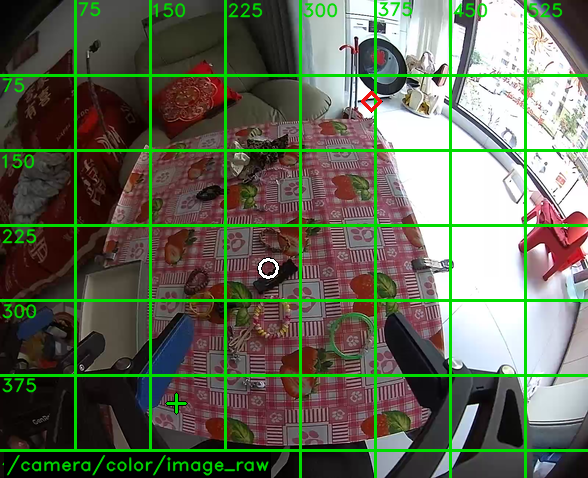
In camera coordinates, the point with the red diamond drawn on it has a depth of 171.3 cm.
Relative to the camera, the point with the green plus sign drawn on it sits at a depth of 30.2 cm.
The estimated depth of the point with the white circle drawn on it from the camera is 40.8 cm.
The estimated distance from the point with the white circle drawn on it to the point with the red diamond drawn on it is 212.2 cm.
